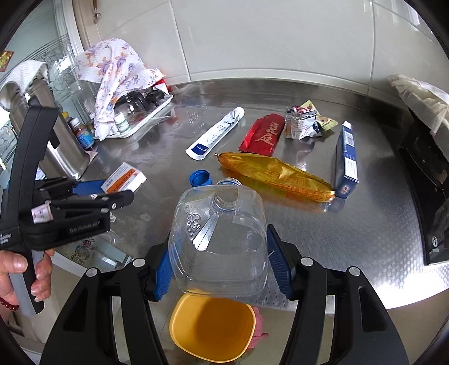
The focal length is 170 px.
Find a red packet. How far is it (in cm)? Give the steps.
Position in the image: (264, 135)
Endpoints: (249, 128), (278, 141)
Apparent span = √((278 - 249)² + (141 - 128)²) = 32 px
True span ≈ 5.9 cm
Distance = focal length × true span / apparent span = 170 × 5.9 / 32 = 31.3 cm
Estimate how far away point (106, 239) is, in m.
0.222
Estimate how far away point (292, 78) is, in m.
0.406
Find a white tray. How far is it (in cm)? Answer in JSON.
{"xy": [146, 118], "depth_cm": 44.5}
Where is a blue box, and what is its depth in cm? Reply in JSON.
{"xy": [348, 160], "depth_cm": 19.6}
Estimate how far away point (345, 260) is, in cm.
15.3
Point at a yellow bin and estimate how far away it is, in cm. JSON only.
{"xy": [213, 328], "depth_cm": 47.6}
